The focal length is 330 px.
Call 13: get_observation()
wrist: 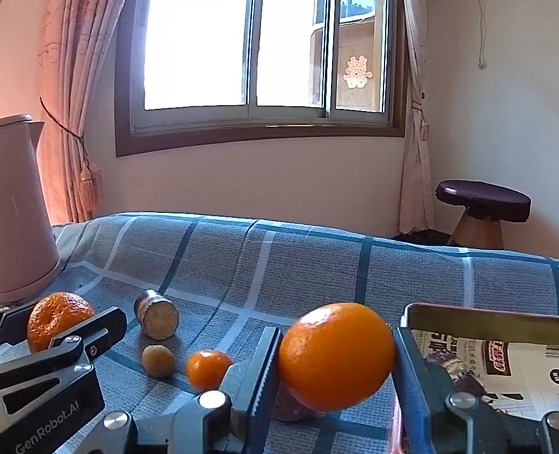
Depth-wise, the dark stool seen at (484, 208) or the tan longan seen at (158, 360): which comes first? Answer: The tan longan
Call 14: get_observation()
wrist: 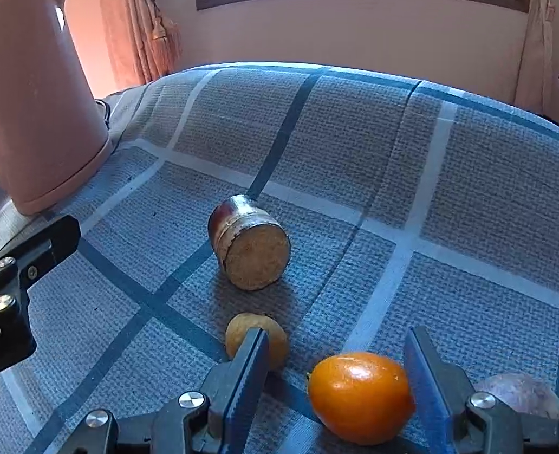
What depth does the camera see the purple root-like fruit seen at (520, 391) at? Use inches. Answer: ~2.9 inches
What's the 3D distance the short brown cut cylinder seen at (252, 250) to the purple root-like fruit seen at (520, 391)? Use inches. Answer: ~5.0 inches
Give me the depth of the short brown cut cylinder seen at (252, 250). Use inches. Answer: ~6.3 inches
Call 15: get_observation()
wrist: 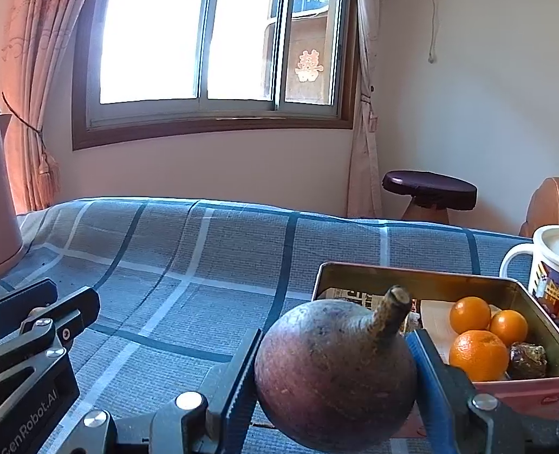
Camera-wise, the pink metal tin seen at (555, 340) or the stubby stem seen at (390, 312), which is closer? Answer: The stubby stem
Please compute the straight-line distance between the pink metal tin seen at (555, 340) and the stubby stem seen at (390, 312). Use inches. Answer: ~8.8 inches
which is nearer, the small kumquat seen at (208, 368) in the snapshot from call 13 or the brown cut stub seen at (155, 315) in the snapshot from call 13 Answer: The small kumquat
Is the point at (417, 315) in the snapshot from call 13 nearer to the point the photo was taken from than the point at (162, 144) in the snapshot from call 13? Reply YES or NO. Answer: YES
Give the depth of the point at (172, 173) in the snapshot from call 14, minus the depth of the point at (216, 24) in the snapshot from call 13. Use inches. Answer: -39.5 inches
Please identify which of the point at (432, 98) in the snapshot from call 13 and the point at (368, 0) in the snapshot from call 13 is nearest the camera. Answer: The point at (368, 0) in the snapshot from call 13
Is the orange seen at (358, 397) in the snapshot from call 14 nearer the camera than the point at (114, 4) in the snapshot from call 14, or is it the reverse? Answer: The orange seen at (358, 397) in the snapshot from call 14
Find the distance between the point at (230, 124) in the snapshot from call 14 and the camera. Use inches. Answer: ~9.9 inches
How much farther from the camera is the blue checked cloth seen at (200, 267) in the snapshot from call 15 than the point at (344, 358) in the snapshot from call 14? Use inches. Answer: 10.0 inches
